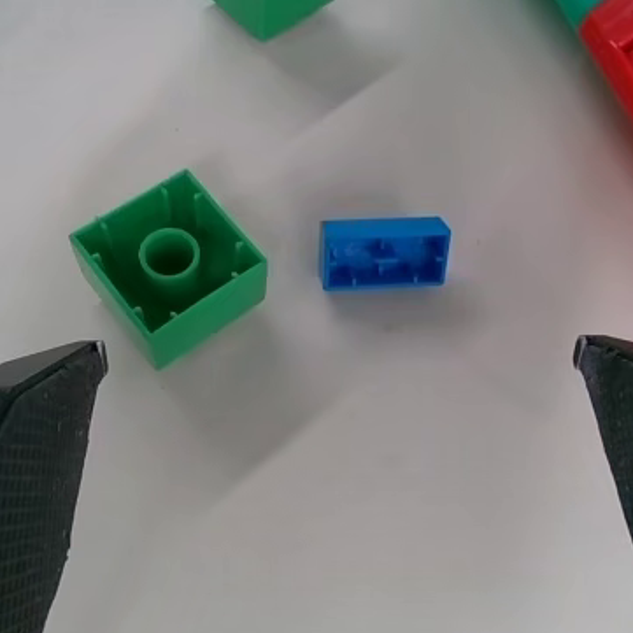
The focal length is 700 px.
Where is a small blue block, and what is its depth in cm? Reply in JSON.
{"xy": [383, 253], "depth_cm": 17.4}
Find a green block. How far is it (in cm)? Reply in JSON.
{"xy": [165, 260], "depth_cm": 16.7}
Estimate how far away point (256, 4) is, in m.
0.20
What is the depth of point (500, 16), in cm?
23.1
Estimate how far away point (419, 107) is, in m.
0.21
